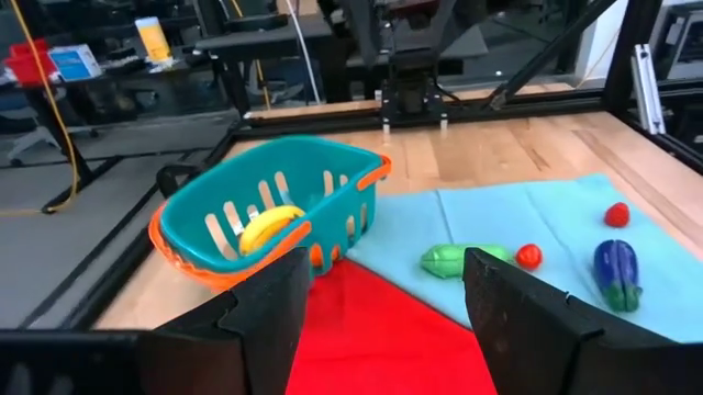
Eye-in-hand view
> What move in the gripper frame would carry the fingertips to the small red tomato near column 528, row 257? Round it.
The fingertips will meet the small red tomato near column 528, row 257 after a gripper-frame move of 0.16 m to the right, 0.11 m down and 0.21 m forward.
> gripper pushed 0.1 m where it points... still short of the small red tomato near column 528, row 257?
yes
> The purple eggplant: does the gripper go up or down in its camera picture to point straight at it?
Pointing the TCP at the purple eggplant means moving it in the image down.
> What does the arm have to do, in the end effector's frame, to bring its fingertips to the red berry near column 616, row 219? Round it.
In the end effector's own frame, reaching the red berry near column 616, row 219 takes a move of 0.27 m to the right, 0.09 m down and 0.26 m forward.
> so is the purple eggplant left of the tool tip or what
no
